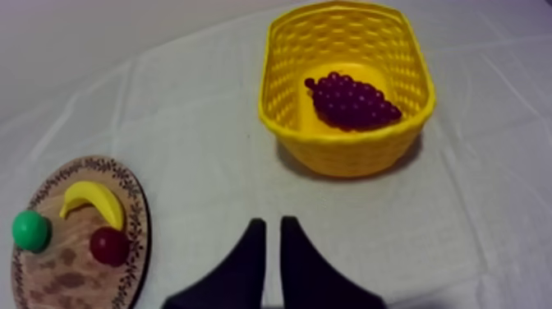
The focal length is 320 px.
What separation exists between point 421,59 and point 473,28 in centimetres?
28.7

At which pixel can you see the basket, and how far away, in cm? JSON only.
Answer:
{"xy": [345, 156], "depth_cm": 30.7}

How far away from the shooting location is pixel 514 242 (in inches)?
11.46

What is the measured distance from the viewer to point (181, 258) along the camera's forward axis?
35.0 centimetres

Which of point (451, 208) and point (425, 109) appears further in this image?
point (451, 208)

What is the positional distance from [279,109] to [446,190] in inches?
8.63

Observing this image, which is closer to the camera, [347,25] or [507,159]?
[507,159]

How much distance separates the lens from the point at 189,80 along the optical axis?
503 millimetres

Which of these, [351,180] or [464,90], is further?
[464,90]

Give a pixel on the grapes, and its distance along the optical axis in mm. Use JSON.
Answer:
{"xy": [353, 100], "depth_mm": 373}

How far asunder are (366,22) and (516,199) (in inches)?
11.88

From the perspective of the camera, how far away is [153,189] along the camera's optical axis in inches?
16.00

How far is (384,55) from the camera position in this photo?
1.367ft

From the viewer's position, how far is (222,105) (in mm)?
460

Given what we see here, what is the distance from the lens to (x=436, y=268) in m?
0.30

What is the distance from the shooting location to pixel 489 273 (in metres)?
0.28

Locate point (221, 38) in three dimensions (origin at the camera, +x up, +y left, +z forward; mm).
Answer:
(214, 116, 546)

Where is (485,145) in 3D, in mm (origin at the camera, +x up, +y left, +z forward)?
(14, -263, 359)

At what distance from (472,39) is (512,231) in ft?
1.11
